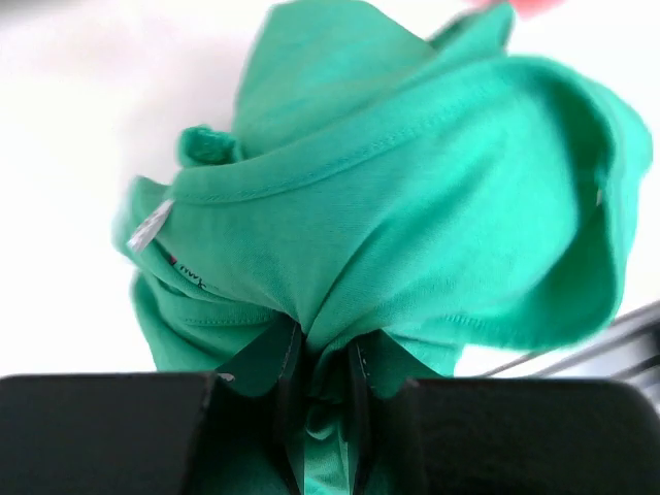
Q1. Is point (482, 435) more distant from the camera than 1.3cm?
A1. Yes

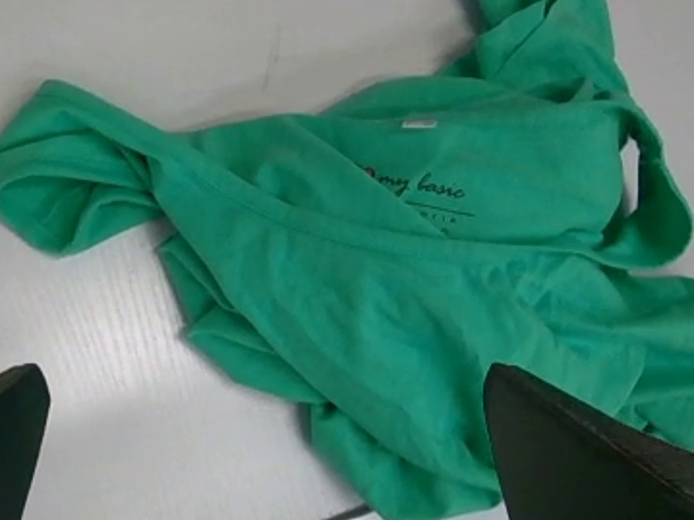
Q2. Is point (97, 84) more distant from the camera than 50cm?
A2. No

